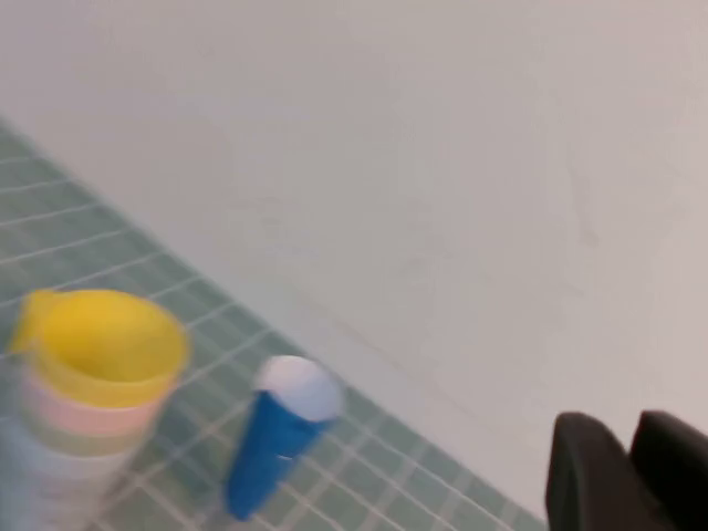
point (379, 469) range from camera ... 0.51 meters
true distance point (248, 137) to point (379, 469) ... 0.28 meters
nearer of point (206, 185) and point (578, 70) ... Point (578, 70)
